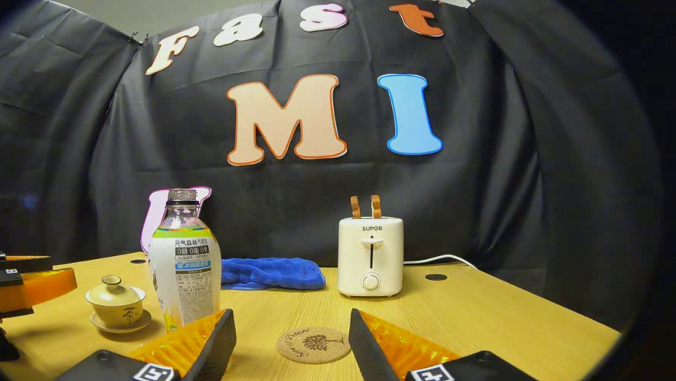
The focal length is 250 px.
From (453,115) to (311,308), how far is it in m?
0.56

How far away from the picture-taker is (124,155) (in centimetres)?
63.2

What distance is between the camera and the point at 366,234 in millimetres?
340

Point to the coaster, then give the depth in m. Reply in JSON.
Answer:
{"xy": [314, 344], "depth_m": 0.199}

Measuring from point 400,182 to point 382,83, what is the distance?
0.943ft

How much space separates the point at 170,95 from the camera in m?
0.66

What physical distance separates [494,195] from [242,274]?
0.56m

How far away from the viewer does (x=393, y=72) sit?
1.886ft

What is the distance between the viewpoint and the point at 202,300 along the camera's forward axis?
0.14 metres

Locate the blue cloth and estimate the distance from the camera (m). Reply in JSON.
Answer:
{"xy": [270, 273], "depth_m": 0.389}

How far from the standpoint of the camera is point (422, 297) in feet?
1.06

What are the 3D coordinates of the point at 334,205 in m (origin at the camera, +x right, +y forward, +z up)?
(-0.006, 0.567, -0.040)

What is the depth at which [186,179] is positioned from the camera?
639 mm

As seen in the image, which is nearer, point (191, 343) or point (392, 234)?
point (191, 343)

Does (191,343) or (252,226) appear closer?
(191,343)

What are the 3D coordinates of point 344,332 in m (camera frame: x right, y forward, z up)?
(0.014, 0.229, -0.173)

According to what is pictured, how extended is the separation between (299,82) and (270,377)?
69.0 centimetres

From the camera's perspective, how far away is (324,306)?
31.0 cm
